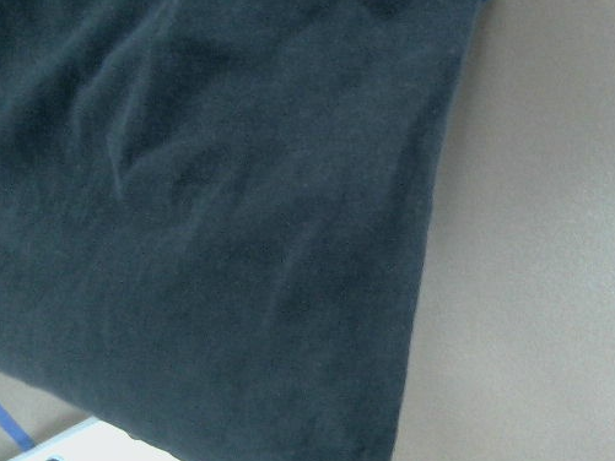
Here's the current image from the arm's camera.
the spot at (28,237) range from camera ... 10.0 in.
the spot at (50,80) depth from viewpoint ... 9.2 in.
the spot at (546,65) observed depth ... 8.3 in.
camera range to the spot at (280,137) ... 8.7 in.
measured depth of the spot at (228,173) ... 8.9 in.
